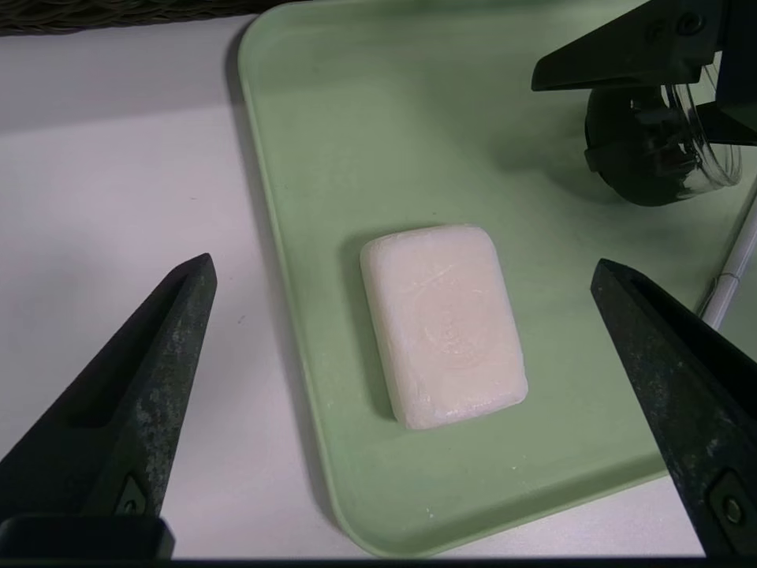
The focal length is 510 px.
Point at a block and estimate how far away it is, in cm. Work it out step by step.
Pixel: (446, 323)
Edge pixels: (422, 228), (466, 419)
Size in pixels = √((466 - 422)² + (419 - 228)²) = 196 px
Real size ≈ 8.5 cm
Depth = focal length × real size / size in pixels = 510 × 8.5 / 196 = 22.1 cm
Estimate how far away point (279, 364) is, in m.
0.234
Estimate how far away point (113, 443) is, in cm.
7.1
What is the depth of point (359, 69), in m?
0.267
